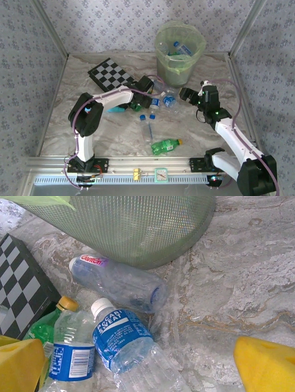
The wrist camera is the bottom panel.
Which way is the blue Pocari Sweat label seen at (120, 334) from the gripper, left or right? Left
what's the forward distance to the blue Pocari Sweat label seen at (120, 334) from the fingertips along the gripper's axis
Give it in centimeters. ~9.5 cm
